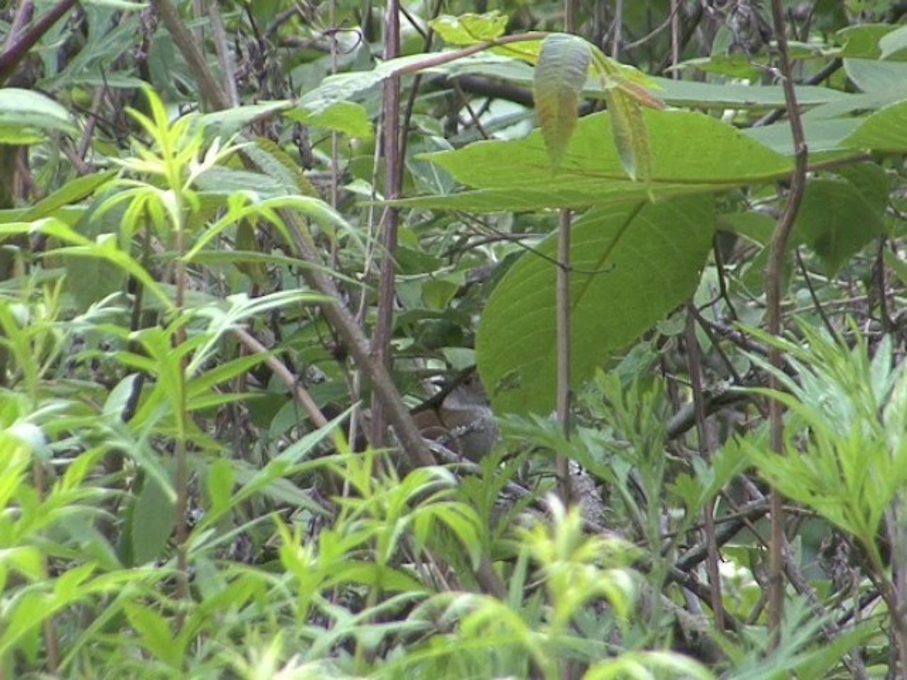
How long is the small green leaflet at pixel x=560, y=89? Answer in a sentence. The maximum extent of the small green leaflet at pixel x=560, y=89 is roughly 5.1 cm.
Could you tell me how long the large green leaf at pixel x=603, y=166 is in the real world? Answer in a sentence. Along its longest axis, the large green leaf at pixel x=603, y=166 measures 17.2 cm.
What's the depth to the large green leaf at pixel x=603, y=166? Answer in a sentence. Relative to the camera, the large green leaf at pixel x=603, y=166 sits at a depth of 101.7 cm.
